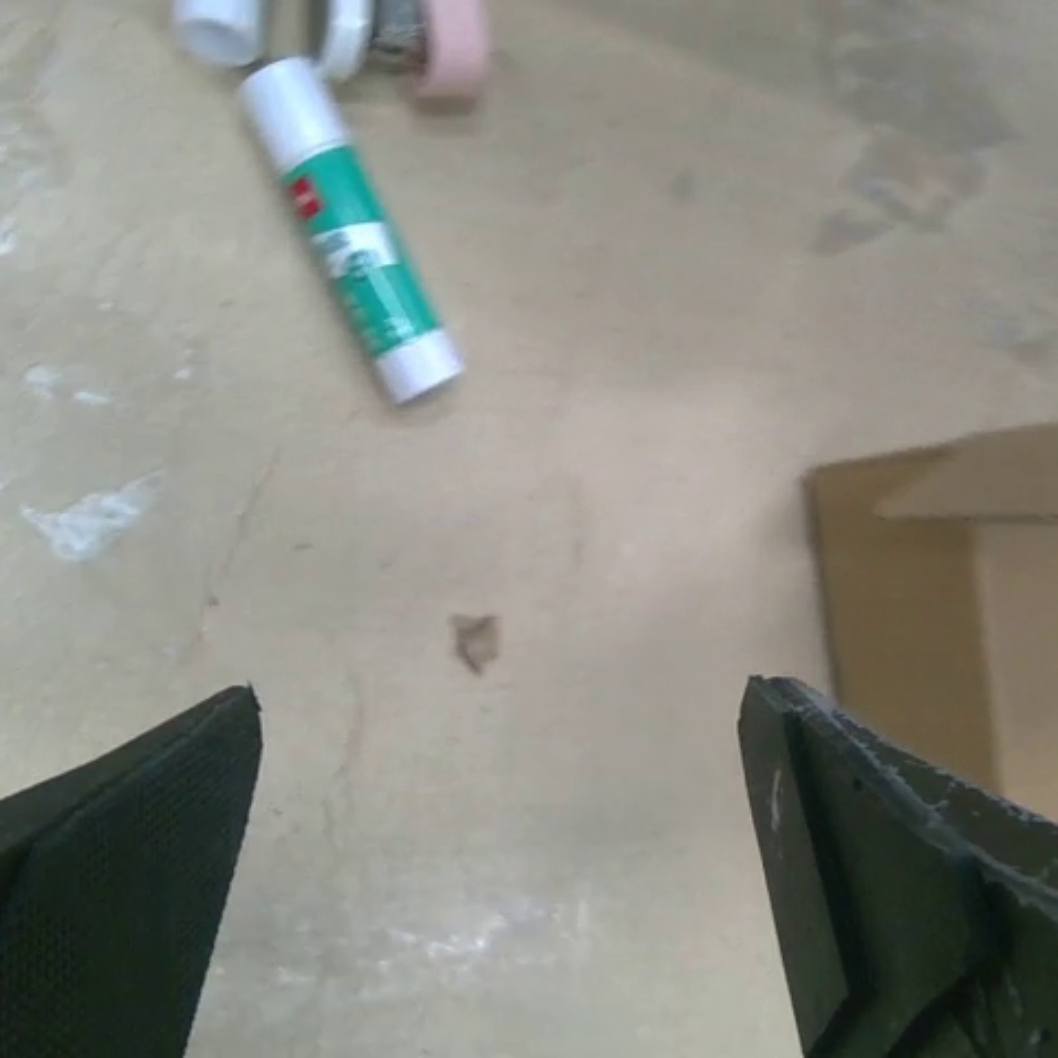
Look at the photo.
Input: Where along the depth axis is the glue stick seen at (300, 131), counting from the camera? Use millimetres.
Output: It's roughly 220 mm from the lens.
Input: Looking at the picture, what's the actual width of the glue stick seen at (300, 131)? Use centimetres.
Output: Around 2 cm across.
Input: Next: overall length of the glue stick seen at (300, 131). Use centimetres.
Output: It comes to about 8 cm.
